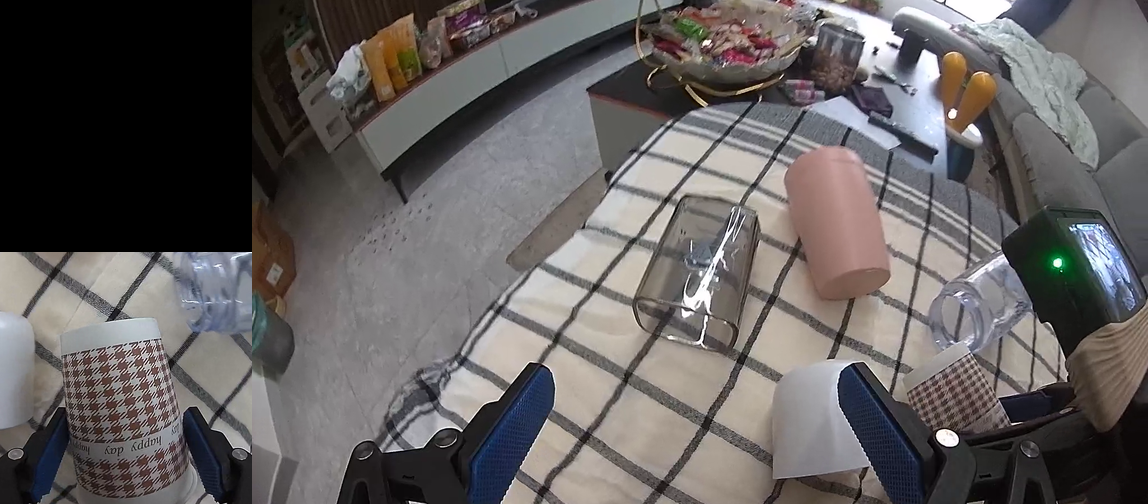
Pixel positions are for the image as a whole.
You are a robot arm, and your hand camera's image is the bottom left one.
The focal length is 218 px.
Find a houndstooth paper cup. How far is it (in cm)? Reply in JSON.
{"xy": [124, 416], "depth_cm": 8.2}
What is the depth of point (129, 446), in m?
0.080
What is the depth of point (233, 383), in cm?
16.4
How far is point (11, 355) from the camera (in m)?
0.114
